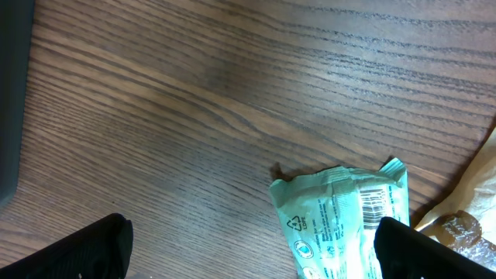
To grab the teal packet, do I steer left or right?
right
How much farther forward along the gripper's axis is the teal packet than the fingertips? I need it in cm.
4.4
